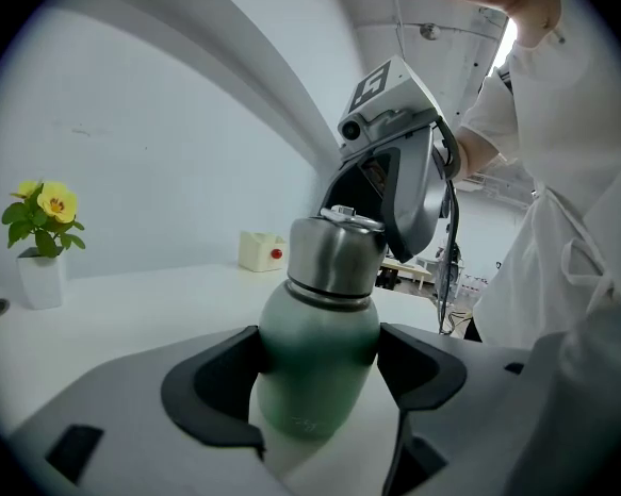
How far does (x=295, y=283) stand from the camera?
9.3 centimetres

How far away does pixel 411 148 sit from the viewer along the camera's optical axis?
0.269 ft

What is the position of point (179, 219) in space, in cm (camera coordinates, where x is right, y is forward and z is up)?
(-38.1, 39.3, 8.0)

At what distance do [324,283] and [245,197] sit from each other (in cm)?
61.7

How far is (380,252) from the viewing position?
0.087 meters

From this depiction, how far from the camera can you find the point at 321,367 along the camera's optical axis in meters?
0.079

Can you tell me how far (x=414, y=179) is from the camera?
0.070m

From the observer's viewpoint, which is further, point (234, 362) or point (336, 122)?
point (336, 122)

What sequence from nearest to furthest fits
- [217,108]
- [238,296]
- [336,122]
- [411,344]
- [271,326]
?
1. [411,344]
2. [271,326]
3. [238,296]
4. [217,108]
5. [336,122]

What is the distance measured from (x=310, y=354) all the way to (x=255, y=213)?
0.664 m

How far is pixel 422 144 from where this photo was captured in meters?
0.077

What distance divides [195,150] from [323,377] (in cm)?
58.8

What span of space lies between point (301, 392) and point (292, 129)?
38.41 inches

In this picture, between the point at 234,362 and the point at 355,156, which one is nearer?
the point at 234,362

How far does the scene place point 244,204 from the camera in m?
0.601

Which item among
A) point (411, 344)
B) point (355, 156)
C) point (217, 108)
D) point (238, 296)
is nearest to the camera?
point (411, 344)

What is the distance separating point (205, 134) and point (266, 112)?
0.325m

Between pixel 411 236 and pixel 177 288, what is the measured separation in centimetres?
34.7

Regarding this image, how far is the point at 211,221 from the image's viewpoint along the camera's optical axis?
49.1 cm

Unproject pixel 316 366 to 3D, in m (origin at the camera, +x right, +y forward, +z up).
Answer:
(0.003, 0.079, -0.067)

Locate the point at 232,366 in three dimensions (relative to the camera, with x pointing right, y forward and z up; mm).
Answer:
(-42, 70, -63)

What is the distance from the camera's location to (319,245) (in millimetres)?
84

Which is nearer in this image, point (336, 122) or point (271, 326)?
point (271, 326)
